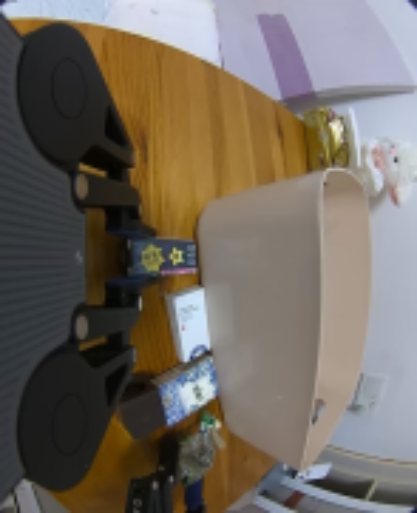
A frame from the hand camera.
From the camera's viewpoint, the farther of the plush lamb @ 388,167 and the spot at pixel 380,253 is the spot at pixel 380,253.
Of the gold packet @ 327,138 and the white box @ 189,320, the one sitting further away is the gold packet.
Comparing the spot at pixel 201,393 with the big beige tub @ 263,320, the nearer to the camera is the big beige tub @ 263,320.
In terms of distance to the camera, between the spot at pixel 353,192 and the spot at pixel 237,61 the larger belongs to the spot at pixel 237,61.
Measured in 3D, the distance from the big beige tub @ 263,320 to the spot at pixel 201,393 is 99 millimeters.
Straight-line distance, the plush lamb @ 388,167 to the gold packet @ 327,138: 162 millimeters.
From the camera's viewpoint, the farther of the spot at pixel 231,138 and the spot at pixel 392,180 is the spot at pixel 392,180.
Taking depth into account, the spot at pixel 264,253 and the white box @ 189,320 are 86 millimeters apart.
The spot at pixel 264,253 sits 145 millimeters from the camera.
